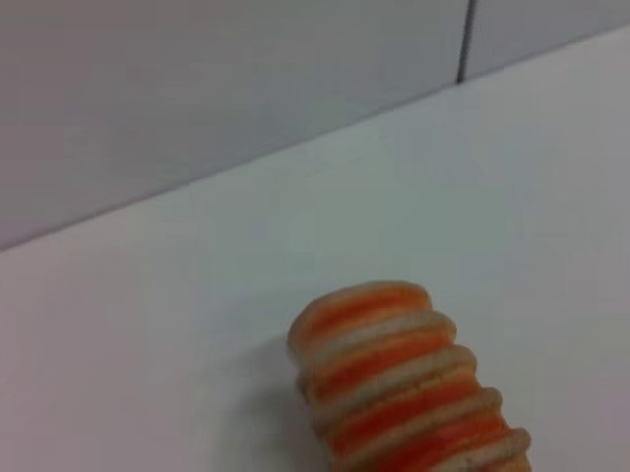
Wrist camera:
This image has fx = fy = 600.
Q1. Along the viewing direction, how far away is the spot at <113, 402>, in cm? Number only.
A1. 26.1

Q2. Depth estimate for the spot at <94, 160>, please. Measure in cm. Number only.
A2. 29.6

Q3. Going by depth from the camera, is the spot at <199, 30> the nearer one relative to the spot at <431, 15>? Return a boolean.
A3. true

Q4. Find the depth of the spot at <523, 200>. Measure in cm. Number only.
A4. 30.9

Q5. If I'm looking through this camera, how far away is the spot at <284, 39>, in cm? Number only.
A5. 28.6

Q6. Compute the depth of the spot at <495, 363> in camera coordinates. Measure in cm. Number only.
A6. 25.6

